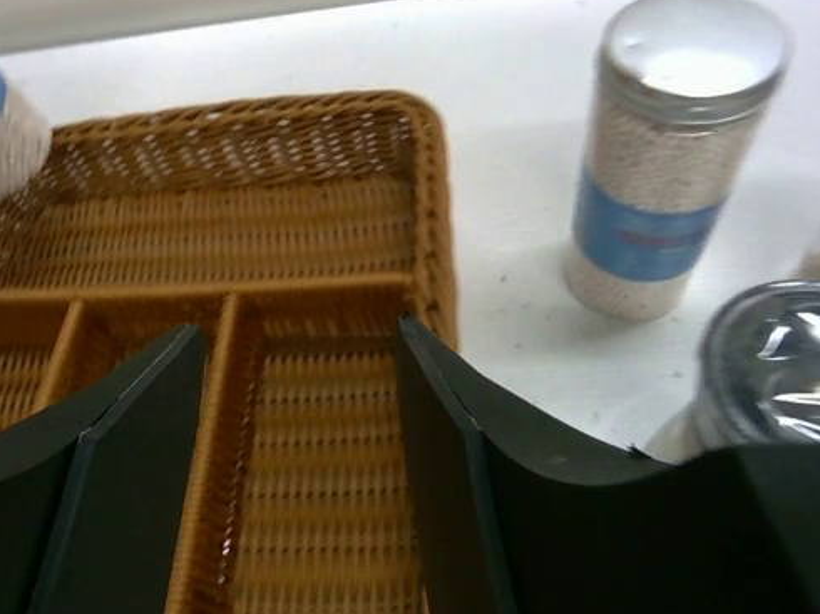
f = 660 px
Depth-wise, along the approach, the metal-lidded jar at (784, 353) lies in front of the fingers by 0.01 m.
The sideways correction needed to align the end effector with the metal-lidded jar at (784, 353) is 0.13 m right.
